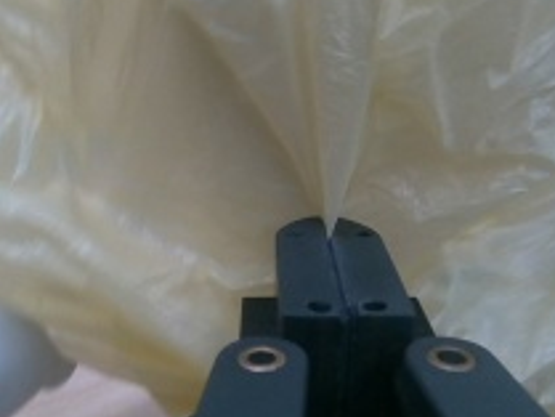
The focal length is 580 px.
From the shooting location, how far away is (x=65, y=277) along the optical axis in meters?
0.122

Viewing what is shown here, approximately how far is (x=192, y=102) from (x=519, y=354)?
0.096 metres

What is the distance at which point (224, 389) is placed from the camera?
65 mm

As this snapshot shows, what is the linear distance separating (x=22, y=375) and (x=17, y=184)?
4.7cm

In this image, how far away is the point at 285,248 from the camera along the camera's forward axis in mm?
100

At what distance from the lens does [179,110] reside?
126mm

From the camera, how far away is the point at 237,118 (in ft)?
0.410

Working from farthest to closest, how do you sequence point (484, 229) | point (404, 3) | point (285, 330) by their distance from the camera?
point (484, 229) > point (404, 3) > point (285, 330)

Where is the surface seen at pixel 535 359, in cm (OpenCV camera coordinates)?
(6.1, 3.6, 13.7)

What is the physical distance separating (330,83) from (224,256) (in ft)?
0.155

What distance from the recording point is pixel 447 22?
0.118 meters

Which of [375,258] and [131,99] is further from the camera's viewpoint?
[131,99]

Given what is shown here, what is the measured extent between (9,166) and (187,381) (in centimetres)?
6.4

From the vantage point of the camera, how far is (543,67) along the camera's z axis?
0.128 m

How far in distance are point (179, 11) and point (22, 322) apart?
0.269ft

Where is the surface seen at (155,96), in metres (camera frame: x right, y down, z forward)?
(-0.027, -0.024, 0.125)

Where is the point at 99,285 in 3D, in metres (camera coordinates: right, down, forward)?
(-0.038, 0.016, 0.121)

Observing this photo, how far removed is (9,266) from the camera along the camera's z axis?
0.406 feet

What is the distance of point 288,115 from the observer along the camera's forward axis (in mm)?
119

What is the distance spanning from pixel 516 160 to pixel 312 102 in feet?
0.169

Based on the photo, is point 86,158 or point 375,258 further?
point 86,158

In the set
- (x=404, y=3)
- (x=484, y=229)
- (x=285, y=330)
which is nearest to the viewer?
(x=285, y=330)

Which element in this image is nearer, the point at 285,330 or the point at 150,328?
the point at 285,330
